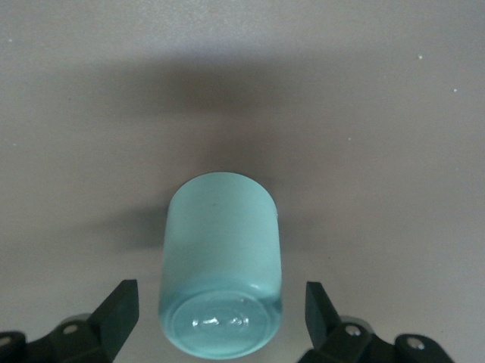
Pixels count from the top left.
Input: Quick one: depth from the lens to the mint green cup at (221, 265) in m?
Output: 0.125
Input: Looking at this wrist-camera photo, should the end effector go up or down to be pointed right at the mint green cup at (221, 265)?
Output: up
